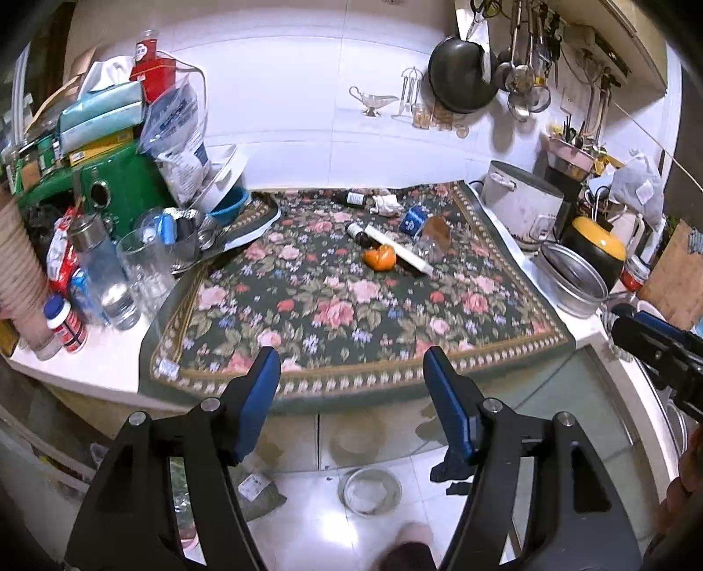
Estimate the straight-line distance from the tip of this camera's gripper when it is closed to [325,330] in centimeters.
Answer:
25.3

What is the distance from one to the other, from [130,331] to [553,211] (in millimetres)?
960

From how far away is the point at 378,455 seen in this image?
70.8cm

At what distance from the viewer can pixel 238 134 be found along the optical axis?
55.8 centimetres

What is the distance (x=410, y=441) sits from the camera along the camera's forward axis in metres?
0.642

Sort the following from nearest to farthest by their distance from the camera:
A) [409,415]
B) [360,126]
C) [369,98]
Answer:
[409,415]
[369,98]
[360,126]

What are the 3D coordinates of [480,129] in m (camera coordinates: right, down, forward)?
(0.386, -0.463, 0.643)

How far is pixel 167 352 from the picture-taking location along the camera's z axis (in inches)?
11.25

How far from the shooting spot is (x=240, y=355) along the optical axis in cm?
32.7

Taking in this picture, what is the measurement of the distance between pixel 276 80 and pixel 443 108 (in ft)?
1.461

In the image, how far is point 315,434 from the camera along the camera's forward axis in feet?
1.465

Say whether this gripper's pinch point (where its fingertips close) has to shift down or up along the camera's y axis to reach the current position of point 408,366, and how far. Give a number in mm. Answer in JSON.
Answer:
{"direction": "down", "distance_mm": 78}

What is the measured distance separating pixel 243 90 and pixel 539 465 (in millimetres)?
747

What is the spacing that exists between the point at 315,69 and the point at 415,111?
28.3cm

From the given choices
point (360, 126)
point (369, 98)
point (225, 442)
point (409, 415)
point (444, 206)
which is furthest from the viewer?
point (444, 206)

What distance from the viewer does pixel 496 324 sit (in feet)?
1.378

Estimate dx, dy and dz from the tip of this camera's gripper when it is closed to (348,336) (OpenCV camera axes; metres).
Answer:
(-0.005, 0.040, 0.245)

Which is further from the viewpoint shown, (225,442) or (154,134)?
(154,134)

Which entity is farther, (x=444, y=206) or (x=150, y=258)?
(x=444, y=206)

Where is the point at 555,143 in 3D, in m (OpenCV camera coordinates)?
(0.652, -0.448, 0.588)

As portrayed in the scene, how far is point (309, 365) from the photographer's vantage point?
0.332 m

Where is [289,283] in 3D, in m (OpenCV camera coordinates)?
(-0.106, 0.001, 0.445)

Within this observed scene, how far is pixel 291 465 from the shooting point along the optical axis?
0.664 meters

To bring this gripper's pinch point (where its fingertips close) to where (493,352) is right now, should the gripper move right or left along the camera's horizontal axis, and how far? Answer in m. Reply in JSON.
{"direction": "right", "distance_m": 0.223}

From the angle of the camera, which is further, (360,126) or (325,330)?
(360,126)

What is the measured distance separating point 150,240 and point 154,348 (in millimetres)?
178

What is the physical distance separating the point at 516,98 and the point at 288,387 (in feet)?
2.859
